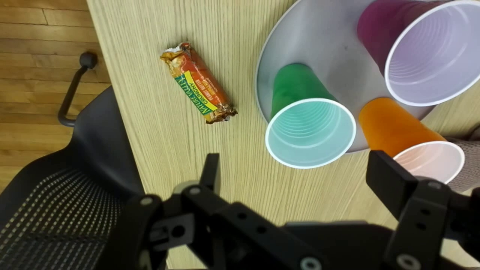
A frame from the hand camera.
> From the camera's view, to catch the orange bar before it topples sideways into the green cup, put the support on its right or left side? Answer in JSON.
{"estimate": "right"}
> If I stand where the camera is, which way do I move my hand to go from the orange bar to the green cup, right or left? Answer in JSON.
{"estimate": "right"}
